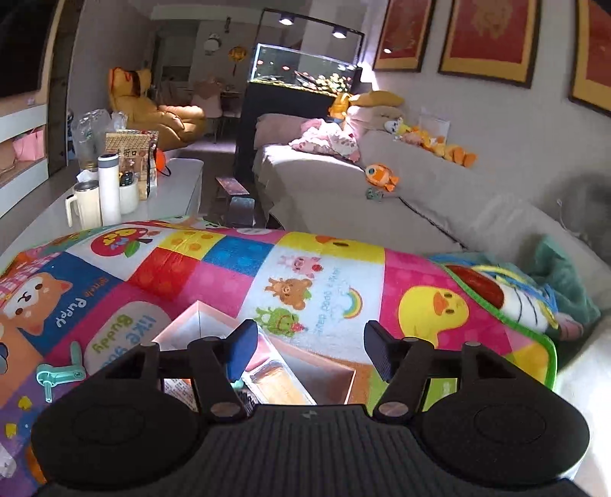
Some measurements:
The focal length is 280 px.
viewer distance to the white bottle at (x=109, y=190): 0.63 m
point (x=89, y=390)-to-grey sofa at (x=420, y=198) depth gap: 1.19 m
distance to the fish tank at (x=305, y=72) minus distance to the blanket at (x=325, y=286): 1.63 m
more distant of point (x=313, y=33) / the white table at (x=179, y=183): point (x=313, y=33)
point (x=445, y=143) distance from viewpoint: 1.34 m
